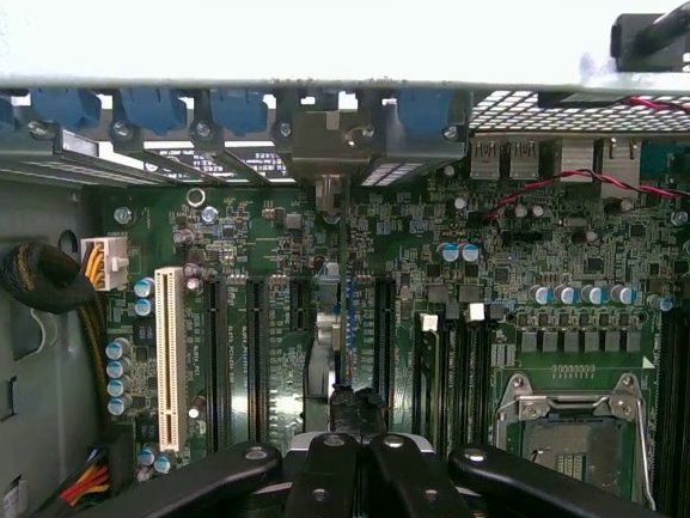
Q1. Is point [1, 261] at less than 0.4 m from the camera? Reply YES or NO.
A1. YES.

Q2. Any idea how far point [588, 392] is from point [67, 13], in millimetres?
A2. Around 257 mm.

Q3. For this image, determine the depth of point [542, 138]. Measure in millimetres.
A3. The depth is 200 mm.

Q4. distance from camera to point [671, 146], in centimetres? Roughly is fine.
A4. 22 cm or so.

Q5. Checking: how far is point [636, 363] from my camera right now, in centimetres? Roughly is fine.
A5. 24 cm from the camera.

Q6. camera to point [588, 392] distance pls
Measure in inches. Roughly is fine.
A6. It's 9 in away.

